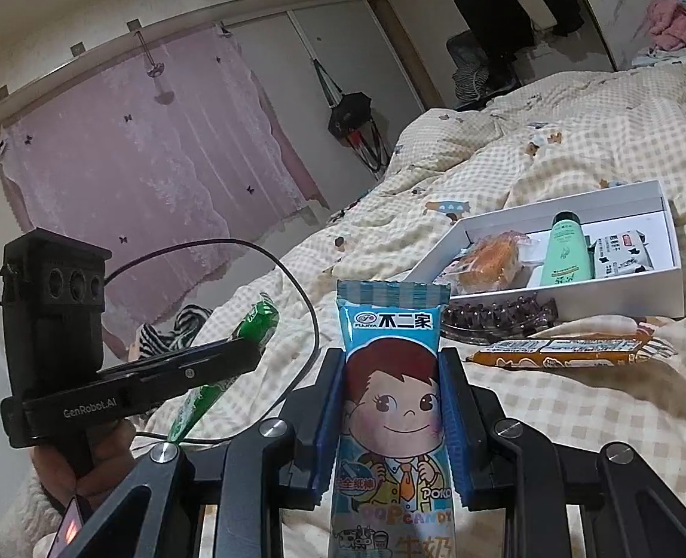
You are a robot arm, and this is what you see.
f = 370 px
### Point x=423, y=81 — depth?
2.671 meters

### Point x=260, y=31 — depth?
1.785 meters

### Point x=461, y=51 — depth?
2.275 meters

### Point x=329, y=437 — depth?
0.086 meters

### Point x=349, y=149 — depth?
2.180 meters

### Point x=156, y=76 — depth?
1.427 meters

